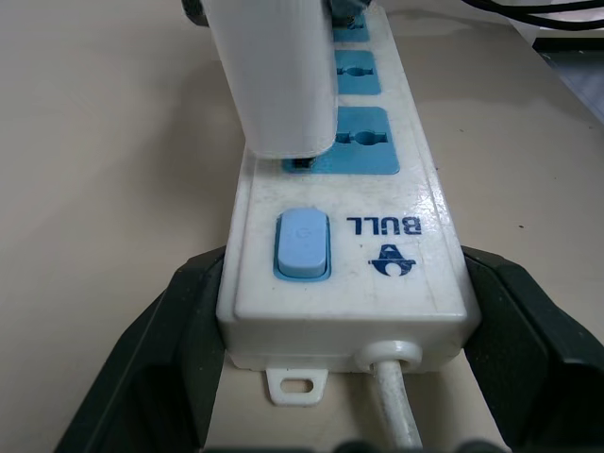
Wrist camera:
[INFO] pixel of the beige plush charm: beige plush charm not visible
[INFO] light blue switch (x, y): (303, 243)
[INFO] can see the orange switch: 0
